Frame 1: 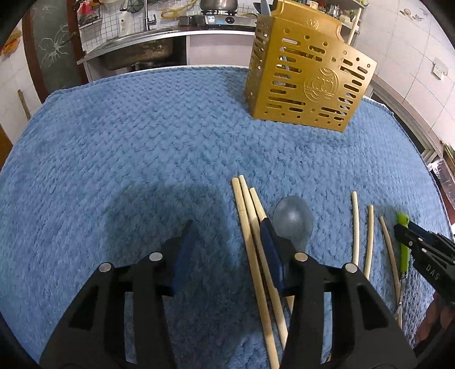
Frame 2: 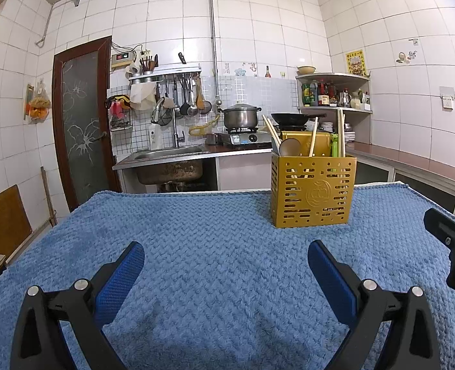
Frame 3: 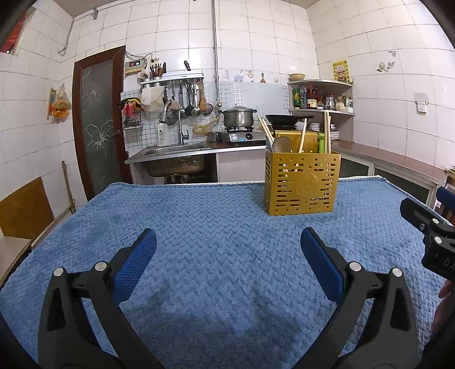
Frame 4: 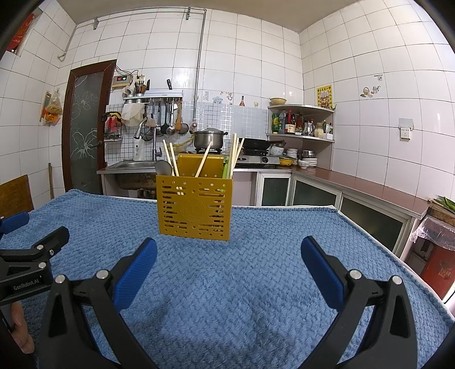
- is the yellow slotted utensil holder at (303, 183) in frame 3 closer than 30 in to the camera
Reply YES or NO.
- YES
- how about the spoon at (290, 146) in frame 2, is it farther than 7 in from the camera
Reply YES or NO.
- YES
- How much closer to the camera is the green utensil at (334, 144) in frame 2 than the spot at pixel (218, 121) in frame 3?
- 50.1 in
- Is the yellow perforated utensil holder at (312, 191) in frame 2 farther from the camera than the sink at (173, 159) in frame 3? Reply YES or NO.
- NO
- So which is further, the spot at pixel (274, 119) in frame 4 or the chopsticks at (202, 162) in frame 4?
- The spot at pixel (274, 119) in frame 4
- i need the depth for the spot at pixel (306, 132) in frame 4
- 62.7 in
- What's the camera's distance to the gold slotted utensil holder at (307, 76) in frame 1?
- 6.1 in
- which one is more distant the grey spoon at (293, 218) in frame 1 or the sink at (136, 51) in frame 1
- The sink
